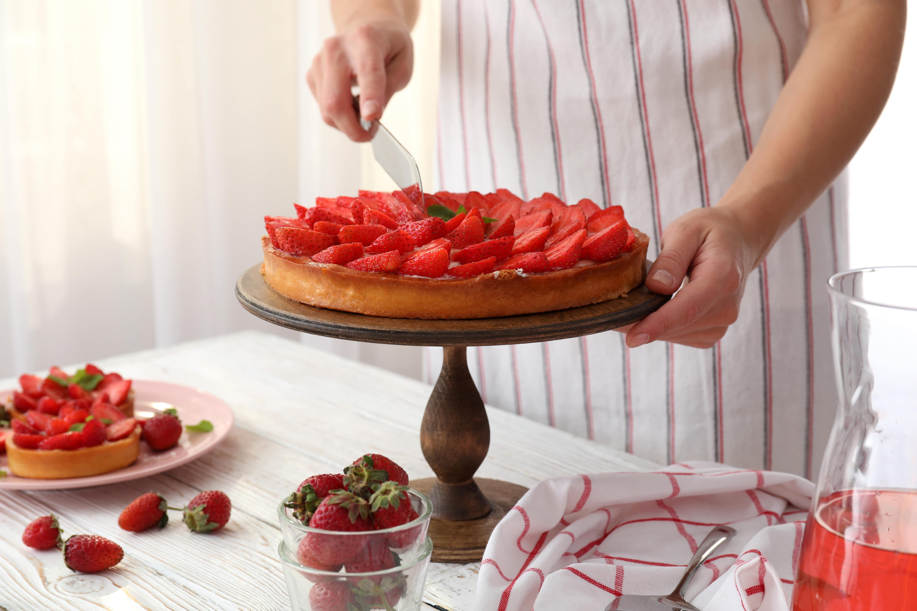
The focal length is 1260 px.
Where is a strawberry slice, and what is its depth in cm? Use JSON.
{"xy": [486, 250], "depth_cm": 84.3}
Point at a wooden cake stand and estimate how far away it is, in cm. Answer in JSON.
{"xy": [452, 395], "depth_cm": 89.4}
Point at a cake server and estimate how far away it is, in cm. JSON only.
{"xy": [395, 159], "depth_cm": 102.6}
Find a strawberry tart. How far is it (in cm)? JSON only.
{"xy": [451, 255], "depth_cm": 85.2}
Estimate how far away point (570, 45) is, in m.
1.202
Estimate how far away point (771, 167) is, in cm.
98.7
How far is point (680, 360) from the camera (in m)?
1.211
